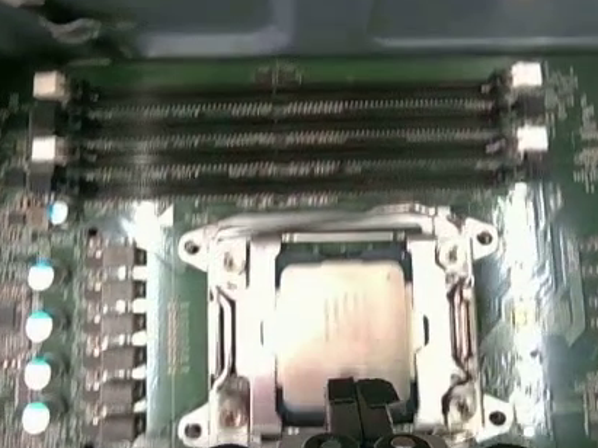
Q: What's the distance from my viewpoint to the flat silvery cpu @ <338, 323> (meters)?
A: 0.177 metres.
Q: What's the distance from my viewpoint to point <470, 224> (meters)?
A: 0.187 metres.
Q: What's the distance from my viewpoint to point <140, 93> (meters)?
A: 0.189 metres.
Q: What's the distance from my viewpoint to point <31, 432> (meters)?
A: 0.182 metres.
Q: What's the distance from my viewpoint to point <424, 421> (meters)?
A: 0.176 metres.
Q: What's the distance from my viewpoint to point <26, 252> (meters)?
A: 0.187 metres.
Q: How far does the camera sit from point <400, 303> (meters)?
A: 0.178 metres.
